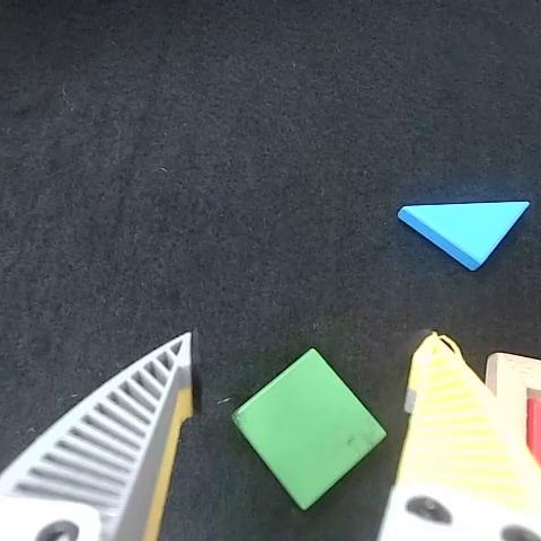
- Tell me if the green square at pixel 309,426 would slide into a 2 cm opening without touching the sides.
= No.
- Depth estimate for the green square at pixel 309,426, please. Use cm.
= 16.1
